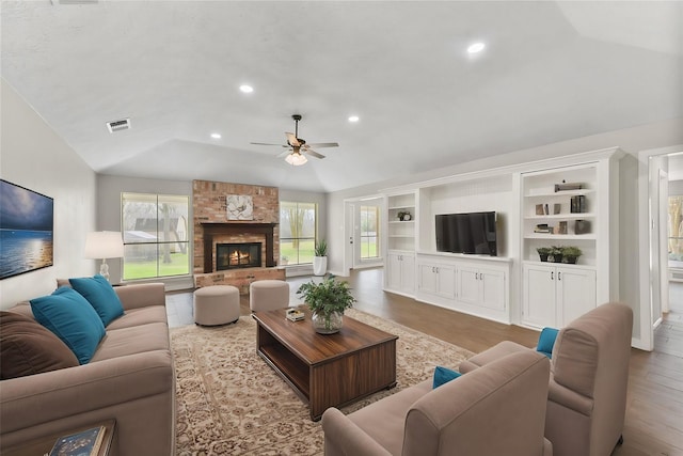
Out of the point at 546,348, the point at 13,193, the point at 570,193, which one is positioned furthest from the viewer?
the point at 570,193

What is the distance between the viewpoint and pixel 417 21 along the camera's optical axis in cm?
227

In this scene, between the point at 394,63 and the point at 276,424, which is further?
the point at 394,63

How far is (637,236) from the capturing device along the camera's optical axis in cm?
338

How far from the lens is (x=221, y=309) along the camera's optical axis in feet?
13.4

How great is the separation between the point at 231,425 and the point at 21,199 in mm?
2492

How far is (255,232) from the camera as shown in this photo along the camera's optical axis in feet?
24.6

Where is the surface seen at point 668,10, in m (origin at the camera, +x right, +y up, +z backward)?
(2.53, 1.68, -2.20)

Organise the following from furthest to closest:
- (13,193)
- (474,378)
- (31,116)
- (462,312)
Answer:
(462,312) > (31,116) > (13,193) > (474,378)

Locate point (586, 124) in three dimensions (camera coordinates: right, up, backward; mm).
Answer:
(3073, 1299, -3572)

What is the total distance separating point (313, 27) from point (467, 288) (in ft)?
14.3

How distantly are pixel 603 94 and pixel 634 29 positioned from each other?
854 mm

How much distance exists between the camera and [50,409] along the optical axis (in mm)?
1259

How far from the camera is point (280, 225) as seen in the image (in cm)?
834

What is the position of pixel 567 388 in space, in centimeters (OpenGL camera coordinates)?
(114, -81, -144)

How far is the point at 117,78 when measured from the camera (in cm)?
255

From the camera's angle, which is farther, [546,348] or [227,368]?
[227,368]

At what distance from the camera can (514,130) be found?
4.02 meters

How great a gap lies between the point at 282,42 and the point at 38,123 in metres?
2.62

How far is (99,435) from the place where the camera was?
122 cm

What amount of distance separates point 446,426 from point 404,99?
3.71 metres

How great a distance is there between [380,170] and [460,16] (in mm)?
4174

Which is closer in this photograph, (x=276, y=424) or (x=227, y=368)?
(x=276, y=424)
